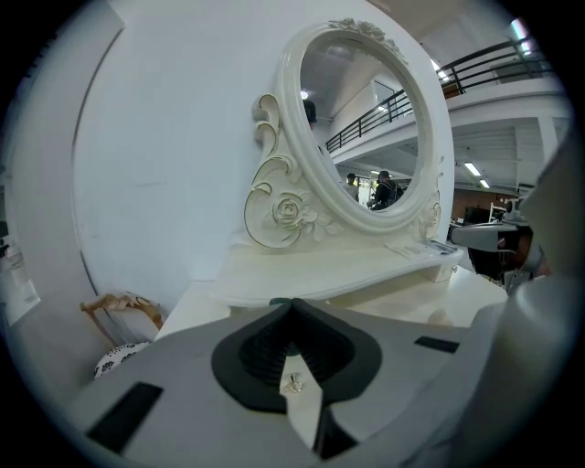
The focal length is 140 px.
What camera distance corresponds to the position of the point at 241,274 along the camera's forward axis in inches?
8.41

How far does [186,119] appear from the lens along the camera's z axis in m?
0.203

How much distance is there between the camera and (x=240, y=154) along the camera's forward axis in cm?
24.0

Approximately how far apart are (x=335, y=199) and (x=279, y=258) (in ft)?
0.541

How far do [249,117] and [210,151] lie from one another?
0.103m

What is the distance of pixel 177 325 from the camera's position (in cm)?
16.5

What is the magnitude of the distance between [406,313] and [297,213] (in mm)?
314

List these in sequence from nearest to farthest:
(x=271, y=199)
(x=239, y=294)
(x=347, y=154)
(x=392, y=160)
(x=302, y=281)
(x=239, y=294)
(x=302, y=281)
(x=271, y=199)
(x=392, y=160)
(x=347, y=154)

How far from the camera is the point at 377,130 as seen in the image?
323.1cm

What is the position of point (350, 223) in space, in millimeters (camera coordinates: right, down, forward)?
(134, -17, 295)

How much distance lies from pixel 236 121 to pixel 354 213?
12.27 inches

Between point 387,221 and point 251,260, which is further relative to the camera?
point 387,221

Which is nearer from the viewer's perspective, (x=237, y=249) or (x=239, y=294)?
(x=239, y=294)

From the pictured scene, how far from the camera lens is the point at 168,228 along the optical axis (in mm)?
260

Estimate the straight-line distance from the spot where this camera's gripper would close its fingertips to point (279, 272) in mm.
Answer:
121

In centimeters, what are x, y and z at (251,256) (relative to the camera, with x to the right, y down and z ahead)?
(-8.0, 5.2, 27.4)

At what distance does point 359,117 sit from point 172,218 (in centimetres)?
630.8

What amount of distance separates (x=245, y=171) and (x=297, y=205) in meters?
0.120

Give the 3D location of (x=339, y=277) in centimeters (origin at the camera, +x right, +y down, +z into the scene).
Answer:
(8.1, 7.7, 21.4)

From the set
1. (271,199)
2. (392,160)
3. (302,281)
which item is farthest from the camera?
(392,160)

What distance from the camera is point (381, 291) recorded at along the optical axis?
0.296m

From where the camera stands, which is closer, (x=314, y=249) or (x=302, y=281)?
(x=302, y=281)

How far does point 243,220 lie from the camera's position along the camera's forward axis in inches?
10.47

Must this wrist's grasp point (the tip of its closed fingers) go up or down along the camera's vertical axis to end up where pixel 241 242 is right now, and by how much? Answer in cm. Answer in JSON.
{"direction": "up", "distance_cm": 3.0}

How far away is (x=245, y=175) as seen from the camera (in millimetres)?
247

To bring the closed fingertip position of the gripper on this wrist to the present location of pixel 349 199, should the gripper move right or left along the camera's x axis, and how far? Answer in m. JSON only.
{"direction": "right", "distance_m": 0.117}

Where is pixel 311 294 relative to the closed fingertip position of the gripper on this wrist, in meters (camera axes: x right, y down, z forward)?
(0.020, 0.034, 0.067)
